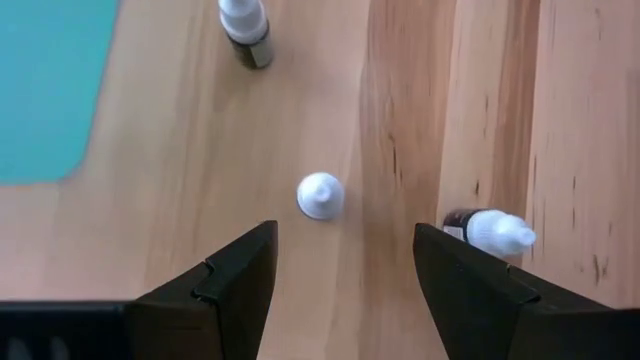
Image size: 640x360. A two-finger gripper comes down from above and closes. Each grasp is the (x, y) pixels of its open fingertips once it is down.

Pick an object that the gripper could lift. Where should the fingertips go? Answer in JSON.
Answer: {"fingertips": [[278, 179], [354, 215]]}

